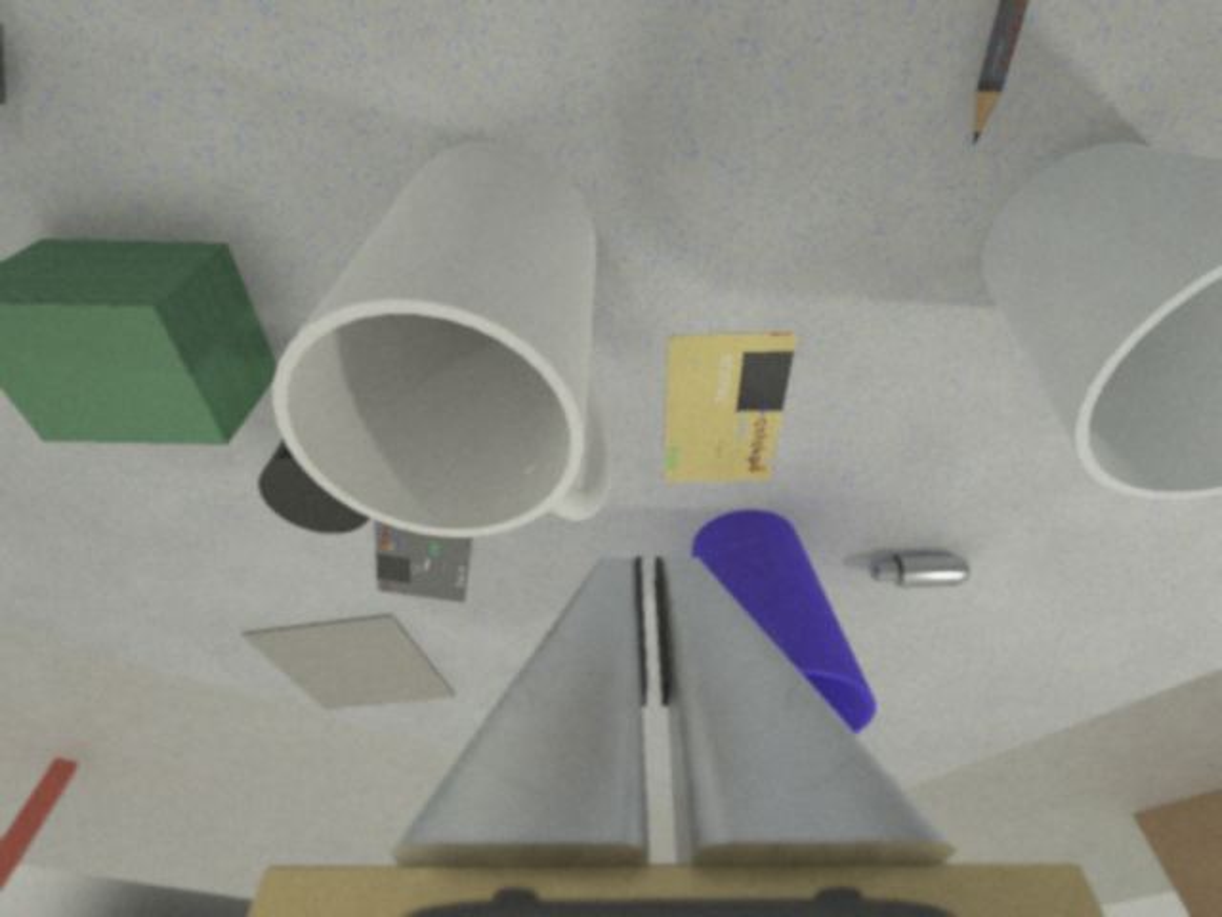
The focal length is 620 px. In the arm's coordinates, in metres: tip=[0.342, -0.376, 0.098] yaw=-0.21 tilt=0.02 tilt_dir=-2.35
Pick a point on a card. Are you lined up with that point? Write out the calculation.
Card: at (724, 404)
Where the gripper would land: (633, 242)
Gap right in the image ≈ 0.043 m
Gap up in the image ≈ -0.076 m
Image right, in the arm's axes = (cos(yaw), sin(yaw)) = (cos(-0.21), sin(-0.21)) = (0.978, -0.208)
Image up, in the arm's axes = (-sin(yaw), cos(yaw)) = (0.208, 0.978)
Move = gap right × image right + gap up × image up = 0.043 × (0.978, -0.208) + (-0.076) × (0.208, 0.978) = (0.026, -0.083) m
Target = tip + move = (0.342, -0.376) + (0.026, -0.083) = (0.368, -0.459) m
Length of the move = √(0.026² + (-0.083)²) = 0.087 m
Lined up (within 0.02 m)? 0.087 ≥ 0.02, so no
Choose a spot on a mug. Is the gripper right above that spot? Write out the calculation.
Mug: at (445, 384)
Where the gripper would land: (633, 242)
Gap right in the image ≈ -0.067 m
Gap up in the image ≈ -0.031 m
Image right, in the arm's axes = (cos(yaw), sin(yaw)) = (cos(-0.21), sin(-0.21)) = (0.978, -0.208)
Image up, in the arm's axes = (-sin(yaw), cos(yaw)) = (0.208, 0.978)
Move = gap right × image right + gap up × image up = -0.067 × (0.978, -0.208) + (-0.031) × (0.208, 0.978) = (-0.072, -0.016) m
Target = tip + move = (0.342, -0.376) + (-0.072, -0.016) = (0.270, -0.392) m
Length of the move = √((-0.072)² + (-0.016)²) = 0.074 m
Lined up (within 0.02 m)? 0.074 ≥ 0.02, so no
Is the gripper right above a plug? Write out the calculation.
Plug: at (921, 570)
Where the gripper would land: (633, 242)
Gap right in the image ≈ 0.161 m
Gap up in the image ≈ -0.180 m
Image right, in the arm's axes = (cos(yaw), sin(yaw)) = (cos(-0.21), sin(-0.21)) = (0.978, -0.208)
Image up, in the arm's axes = (-sin(yaw), cos(yaw)) = (0.208, 0.978)
Move = gap right × image right + gap up × image up = 0.161 × (0.978, -0.208) + (-0.180) × (0.208, 0.978) = (0.120, -0.210) m
Target = tip + move = (0.342, -0.376) + (0.120, -0.210) = (0.462, -0.586) m
Length of the move = √(0.120² + (-0.210)²) = 0.242 m
Lined up (within 0.02 m)? 0.242 ≥ 0.02, so no
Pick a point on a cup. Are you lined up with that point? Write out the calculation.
Cup: at (787, 604)
Where the gripper would land: (633, 242)
Gap right in the image ≈ 0.069 m
Gap up in the image ≈ -0.139 m
Image right, in the arm's axes = (cos(yaw), sin(yaw)) = (cos(-0.21), sin(-0.21)) = (0.978, -0.208)
Image up, in the arm's axes = (-sin(yaw), cos(yaw)) = (0.208, 0.978)
Move = gap right × image right + gap up × image up = 0.069 × (0.978, -0.208) + (-0.139) × (0.208, 0.978) = (0.039, -0.150) m
Target = tip + move = (0.342, -0.376) + (0.039, -0.150) = (0.381, -0.526) m
Length of the move = √(0.039² + (-0.150)²) = 0.155 m
Lined up (within 0.02 m)? 0.155 ≥ 0.02, so no
